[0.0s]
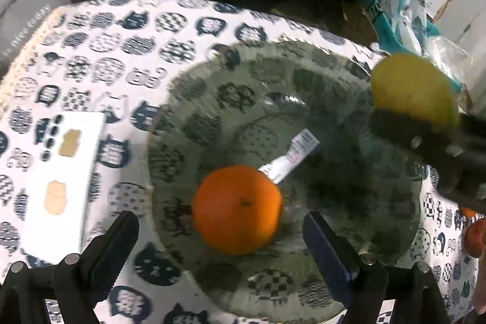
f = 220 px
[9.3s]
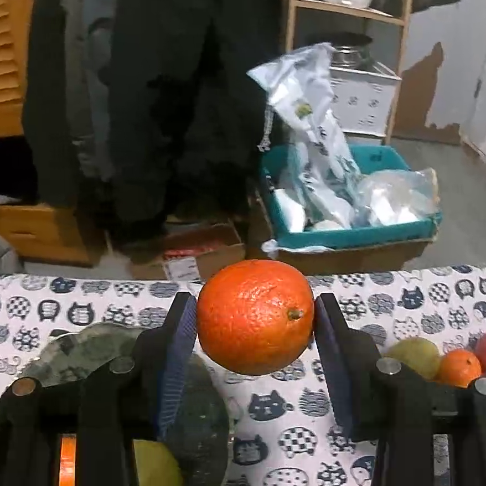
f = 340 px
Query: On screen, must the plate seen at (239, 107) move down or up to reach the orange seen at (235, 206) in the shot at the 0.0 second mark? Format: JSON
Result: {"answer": "down"}
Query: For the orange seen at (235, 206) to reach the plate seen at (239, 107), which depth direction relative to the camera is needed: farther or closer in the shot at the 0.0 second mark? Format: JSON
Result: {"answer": "farther"}
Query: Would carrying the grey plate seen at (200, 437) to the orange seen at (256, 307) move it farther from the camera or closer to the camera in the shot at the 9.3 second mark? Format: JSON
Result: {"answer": "closer"}
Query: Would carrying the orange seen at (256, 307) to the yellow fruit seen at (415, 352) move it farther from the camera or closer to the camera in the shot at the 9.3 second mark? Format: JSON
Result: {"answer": "farther"}
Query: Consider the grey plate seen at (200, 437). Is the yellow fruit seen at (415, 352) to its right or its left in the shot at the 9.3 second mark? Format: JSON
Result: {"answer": "right"}
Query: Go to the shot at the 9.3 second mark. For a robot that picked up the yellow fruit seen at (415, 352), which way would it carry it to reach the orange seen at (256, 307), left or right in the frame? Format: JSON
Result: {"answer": "left"}
